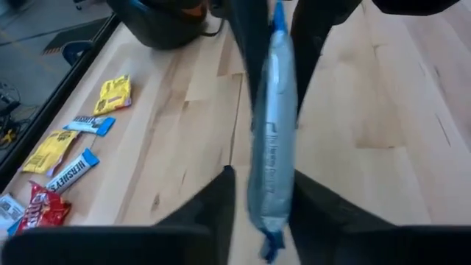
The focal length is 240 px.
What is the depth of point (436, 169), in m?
0.205
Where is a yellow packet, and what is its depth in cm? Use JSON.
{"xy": [41, 163], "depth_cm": 35.1}
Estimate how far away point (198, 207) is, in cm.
6.7
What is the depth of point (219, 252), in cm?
6.5
